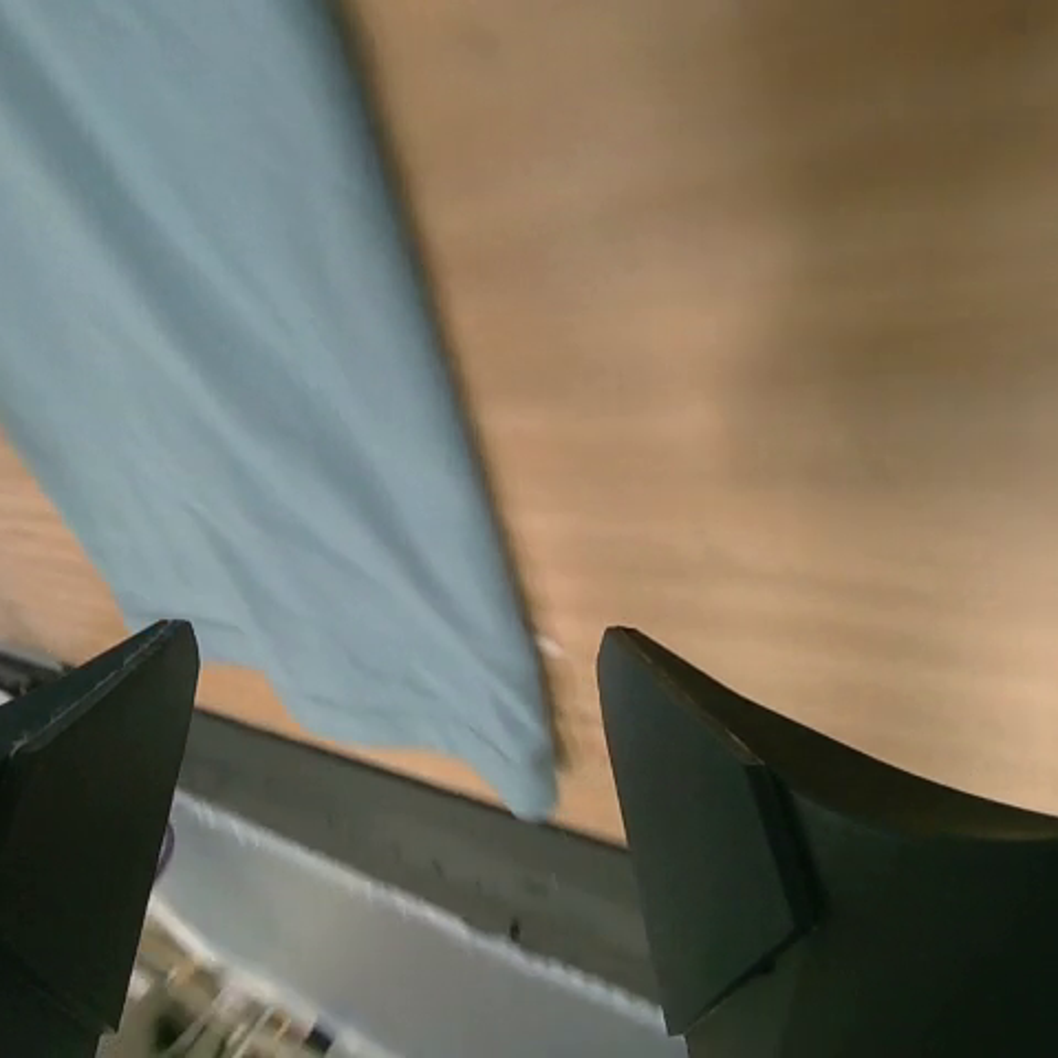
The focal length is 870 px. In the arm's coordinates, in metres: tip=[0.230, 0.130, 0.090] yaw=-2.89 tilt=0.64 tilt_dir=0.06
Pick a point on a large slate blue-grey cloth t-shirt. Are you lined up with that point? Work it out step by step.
Large slate blue-grey cloth t-shirt: at (128, 197)
Spot straight below the gripper: (592, 427)
Gap right in the picture ≈ -0.142 m
Gap up in the picture ≈ 0.019 m
Picture right, in the arm's axes = (cos(yaw), sin(yaw)) = (cos(-2.89), sin(-2.89)) = (-0.969, -0.249)
Picture up, in the arm's axes = (-sin(yaw), cos(yaw)) = (0.249, -0.969)
Move = gap right × picture right + gap up × picture up = -0.142 × (-0.969, -0.249) + 0.019 × (0.249, -0.969) = (0.142, 0.017) m
Goal = tip + move = (0.230, 0.130) + (0.142, 0.017) = (0.372, 0.147) m
Length of the move = √(0.142² + 0.017²) = 0.143 m
Lined up (within 0.02 m)? 0.143 ≥ 0.02, so no
